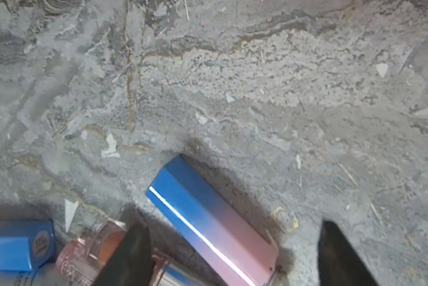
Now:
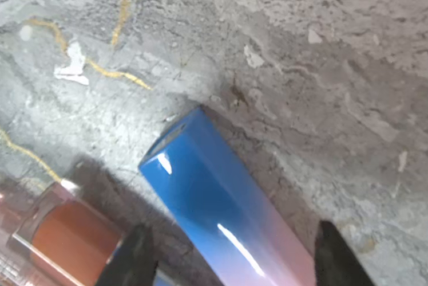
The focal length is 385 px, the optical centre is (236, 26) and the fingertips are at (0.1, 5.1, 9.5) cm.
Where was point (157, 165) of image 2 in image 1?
[153, 192]
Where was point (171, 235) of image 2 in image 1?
[181, 244]
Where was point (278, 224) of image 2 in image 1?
[237, 218]
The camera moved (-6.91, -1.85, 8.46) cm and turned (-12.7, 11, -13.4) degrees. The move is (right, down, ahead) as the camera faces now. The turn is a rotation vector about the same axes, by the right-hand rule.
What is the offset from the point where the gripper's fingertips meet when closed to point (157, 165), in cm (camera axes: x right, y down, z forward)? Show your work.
Same point in image 1: (153, 192)
Lens distortion: small
With the camera's turn undone = (153, 192) rotated by (12.7, -11, 13.4) degrees = (52, 75)
Parallax in x = 52 - 157 = -105 px
Pixels from centre = 52 - 236 = -184 px
Depth = (focal length * move right - pixels from centre * move ahead) / parallax = (385 * (-6.91) - (-184) * 8.46) / (-105) = (-2660.35 - (-1556.64)) / (-105) = -1103.71 / (-105) = 10.5 cm
Right of the camera: about -2.2 cm
Down from the camera: about 3.5 cm
From the fingertips = (right, down, depth) - fingertips = (-2.2, 3.5, 10.5) - (0.1, 5.1, 9.5) = (-2.3, -1.6, 1.0) cm
Would closing now pinch that exact spot? no
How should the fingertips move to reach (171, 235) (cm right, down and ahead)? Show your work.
Same point in image 1: (181, 244)
Lens distortion: small
With the camera's turn undone = (181, 244) rotated by (12.7, -11, 13.4) degrees = (73, 126)
Parallax in y = 126 - 235 = -109 px
Pixels from centre = 126 - 26 = 100 px
Depth = (focal length * move down - pixels from centre * move ahead) / parallax = (385 * (-1.85) - 100 * 8.46) / (-109) = (-712.25 - 846) / (-109) = -1558.25 / (-109) = 14.3 cm
Right of the camera: about -2.4 cm
Down from the camera: about 7.3 cm
From the fingertips = (right, down, depth) - fingertips = (-2.4, 7.3, 14.3) - (0.1, 5.1, 9.5) = (-2.5, 2.2, 4.8) cm
Would closing now pinch that exact spot? no
